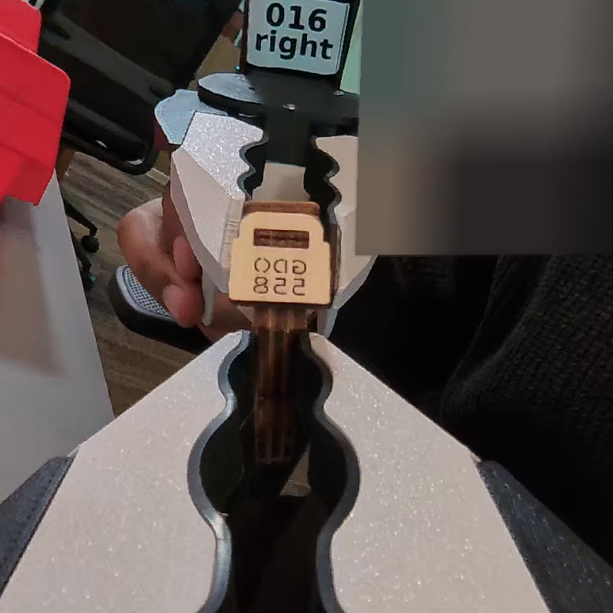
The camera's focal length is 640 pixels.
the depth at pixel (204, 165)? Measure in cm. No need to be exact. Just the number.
19
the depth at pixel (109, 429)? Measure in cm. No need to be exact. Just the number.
10
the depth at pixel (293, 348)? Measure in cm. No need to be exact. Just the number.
12
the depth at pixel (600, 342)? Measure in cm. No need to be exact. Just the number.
24
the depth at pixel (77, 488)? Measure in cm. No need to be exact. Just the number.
9
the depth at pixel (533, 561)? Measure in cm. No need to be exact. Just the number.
8
